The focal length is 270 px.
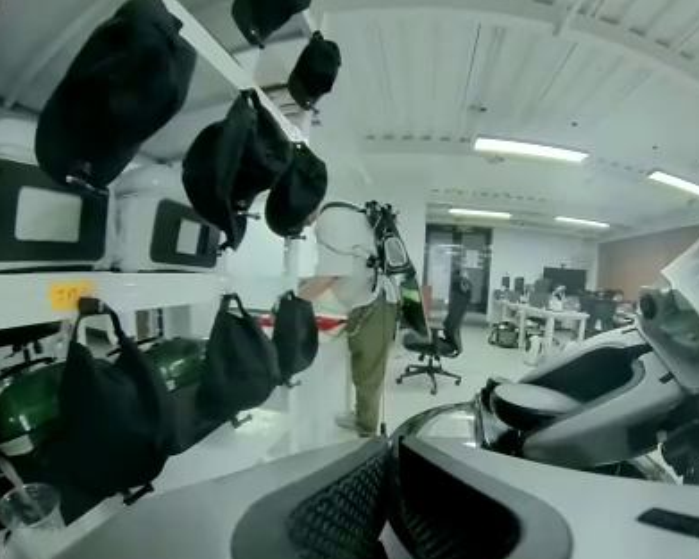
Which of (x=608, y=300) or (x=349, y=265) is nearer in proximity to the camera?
(x=349, y=265)

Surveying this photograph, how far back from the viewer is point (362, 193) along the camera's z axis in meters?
4.459

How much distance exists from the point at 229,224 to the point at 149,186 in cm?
28.1

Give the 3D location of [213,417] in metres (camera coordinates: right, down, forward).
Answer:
(-0.274, 0.263, 0.476)

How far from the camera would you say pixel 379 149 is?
131.41 inches

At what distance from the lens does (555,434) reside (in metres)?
0.104

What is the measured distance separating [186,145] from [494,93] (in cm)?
260.4

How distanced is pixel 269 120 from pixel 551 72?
8.209 ft

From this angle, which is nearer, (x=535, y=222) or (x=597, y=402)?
(x=597, y=402)

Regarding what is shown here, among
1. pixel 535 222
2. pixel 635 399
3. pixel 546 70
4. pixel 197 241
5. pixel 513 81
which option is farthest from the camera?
pixel 535 222

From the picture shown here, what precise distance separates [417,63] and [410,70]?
10.4 cm

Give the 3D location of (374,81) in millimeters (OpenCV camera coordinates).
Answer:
(177, -1848, 2231)

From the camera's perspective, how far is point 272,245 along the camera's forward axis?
4.502m

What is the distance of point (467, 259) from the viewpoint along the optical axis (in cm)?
433.7

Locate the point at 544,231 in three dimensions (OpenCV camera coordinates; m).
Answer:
(3.424, -0.935, 4.051)

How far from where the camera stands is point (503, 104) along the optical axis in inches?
85.77

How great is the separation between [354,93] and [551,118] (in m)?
2.047

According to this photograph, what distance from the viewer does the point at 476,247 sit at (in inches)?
169.51

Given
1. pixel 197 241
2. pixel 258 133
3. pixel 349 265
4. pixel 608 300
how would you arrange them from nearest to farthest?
1. pixel 258 133
2. pixel 197 241
3. pixel 349 265
4. pixel 608 300

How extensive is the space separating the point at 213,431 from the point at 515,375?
10.282ft

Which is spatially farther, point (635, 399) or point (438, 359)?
point (438, 359)

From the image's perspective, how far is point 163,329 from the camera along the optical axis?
975mm

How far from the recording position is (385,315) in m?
1.339
